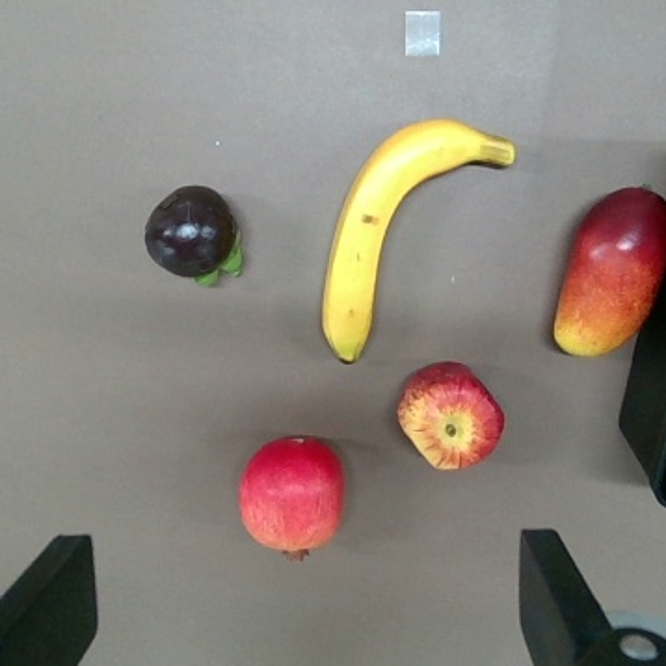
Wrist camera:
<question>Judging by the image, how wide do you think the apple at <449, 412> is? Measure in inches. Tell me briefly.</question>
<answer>The apple at <449, 412> is approximately 2.4 in in width.</answer>
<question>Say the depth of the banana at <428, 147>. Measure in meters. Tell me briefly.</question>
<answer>The banana at <428, 147> sits 0.474 m from the camera.</answer>
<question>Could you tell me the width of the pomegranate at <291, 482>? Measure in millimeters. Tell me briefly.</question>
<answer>Measured across, the pomegranate at <291, 482> comes to 70 mm.</answer>
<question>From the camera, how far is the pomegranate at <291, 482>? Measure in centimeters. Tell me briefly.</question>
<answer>The camera is separated from the pomegranate at <291, 482> by 48.4 cm.</answer>
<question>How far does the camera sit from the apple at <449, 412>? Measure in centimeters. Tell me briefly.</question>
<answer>The distance between the lens and the apple at <449, 412> is 48.0 cm.</answer>
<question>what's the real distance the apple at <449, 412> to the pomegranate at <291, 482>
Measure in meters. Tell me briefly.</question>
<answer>The 3D distance between the apple at <449, 412> and the pomegranate at <291, 482> comes to 0.116 m.</answer>
